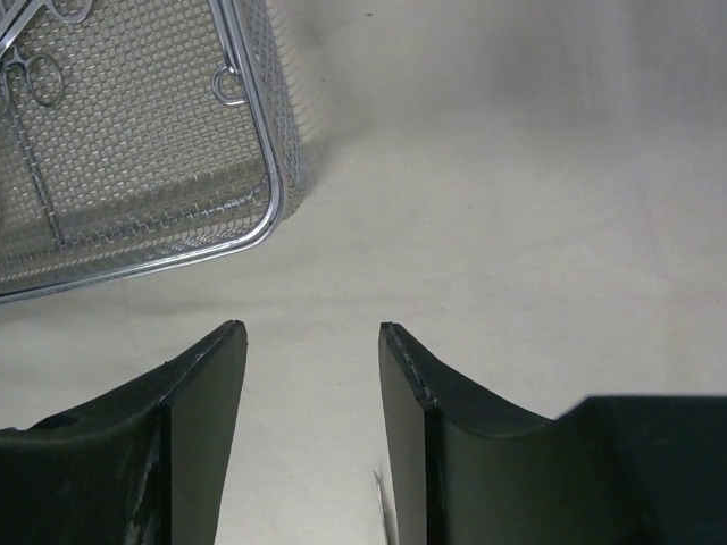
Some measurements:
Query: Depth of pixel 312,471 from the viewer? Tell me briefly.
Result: 307 mm, roughly.
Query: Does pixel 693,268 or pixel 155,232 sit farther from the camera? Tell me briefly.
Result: Pixel 155,232, it's more distant.
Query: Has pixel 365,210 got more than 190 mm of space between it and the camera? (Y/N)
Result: Y
